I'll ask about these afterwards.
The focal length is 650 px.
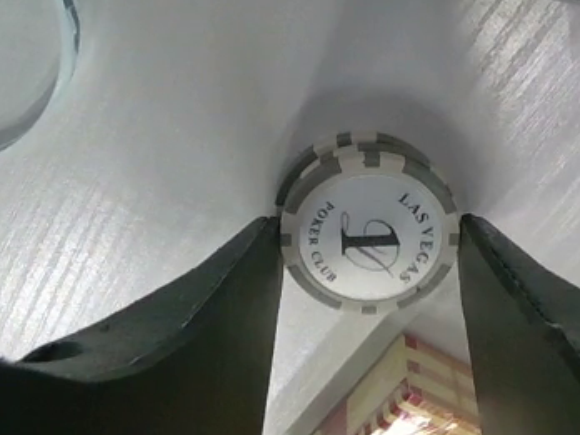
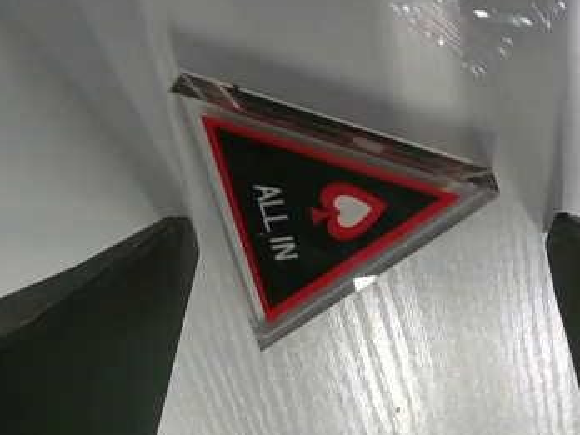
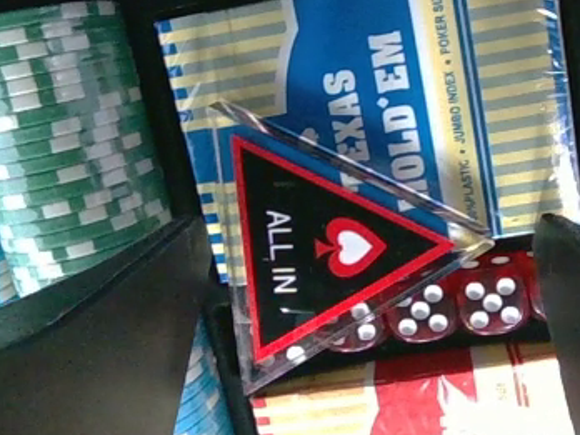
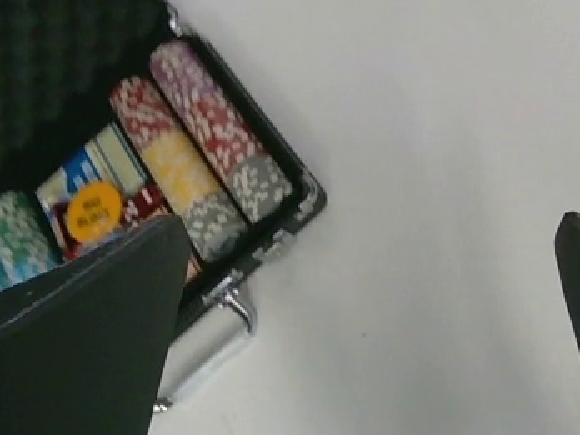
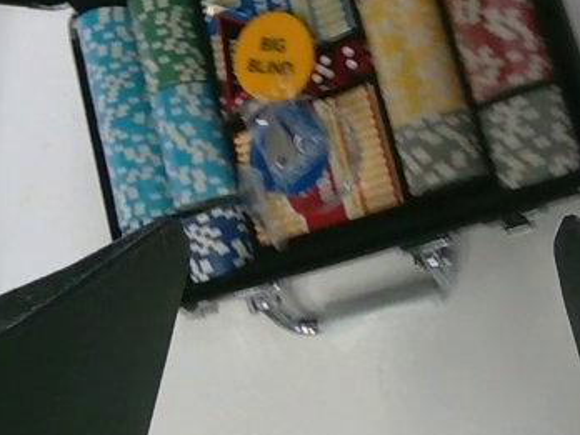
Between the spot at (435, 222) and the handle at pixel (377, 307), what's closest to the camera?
spot at (435, 222)
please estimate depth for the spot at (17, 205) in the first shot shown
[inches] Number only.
6.2
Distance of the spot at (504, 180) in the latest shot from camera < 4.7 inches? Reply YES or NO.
NO.
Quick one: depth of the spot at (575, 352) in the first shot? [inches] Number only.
2.8
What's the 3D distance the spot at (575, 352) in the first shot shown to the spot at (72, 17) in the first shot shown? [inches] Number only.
4.4
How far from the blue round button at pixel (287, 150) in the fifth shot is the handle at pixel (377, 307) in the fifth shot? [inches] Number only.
3.9
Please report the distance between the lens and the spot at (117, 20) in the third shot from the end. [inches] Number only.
5.8
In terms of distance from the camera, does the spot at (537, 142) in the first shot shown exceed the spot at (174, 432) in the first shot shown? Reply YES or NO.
YES.
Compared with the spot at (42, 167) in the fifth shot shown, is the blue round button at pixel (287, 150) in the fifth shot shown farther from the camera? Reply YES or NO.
NO.
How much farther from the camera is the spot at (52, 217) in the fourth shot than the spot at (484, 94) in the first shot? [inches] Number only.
16.7
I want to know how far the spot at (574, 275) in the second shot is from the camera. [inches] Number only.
5.1
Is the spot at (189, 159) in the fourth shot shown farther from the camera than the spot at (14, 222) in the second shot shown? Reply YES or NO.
YES.
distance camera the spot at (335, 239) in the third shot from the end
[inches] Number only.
6.0
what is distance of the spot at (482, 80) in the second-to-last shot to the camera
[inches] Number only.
17.8
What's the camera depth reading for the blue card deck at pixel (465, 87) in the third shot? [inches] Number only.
5.6
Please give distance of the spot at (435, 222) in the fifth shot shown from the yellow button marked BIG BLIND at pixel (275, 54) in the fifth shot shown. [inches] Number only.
4.9
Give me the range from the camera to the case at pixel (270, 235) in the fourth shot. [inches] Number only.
18.0
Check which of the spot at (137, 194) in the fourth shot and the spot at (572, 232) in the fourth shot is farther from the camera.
spot at (137, 194) in the fourth shot
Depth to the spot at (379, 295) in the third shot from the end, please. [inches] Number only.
6.1
